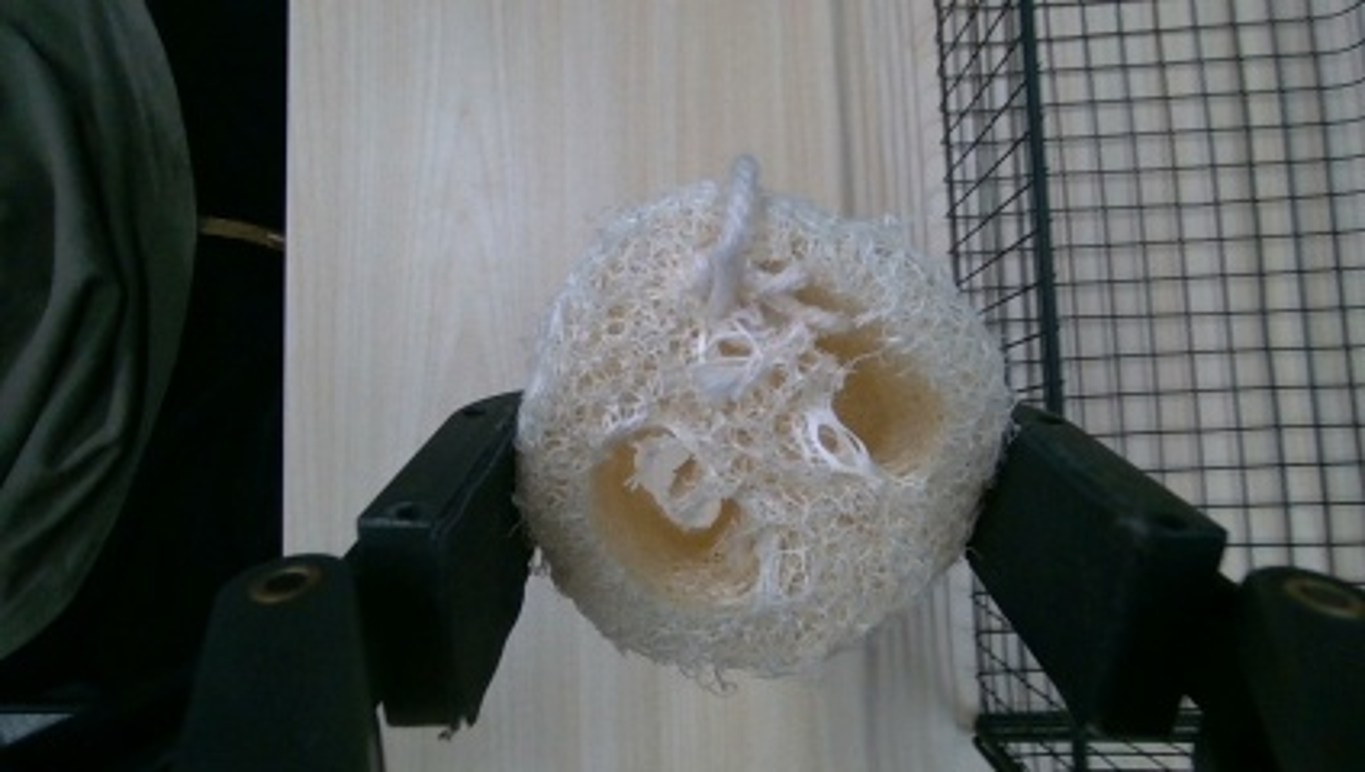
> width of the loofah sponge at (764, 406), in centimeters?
Around 5.6 cm, I'd say.
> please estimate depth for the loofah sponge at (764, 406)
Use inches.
Approximately 3.1 in.
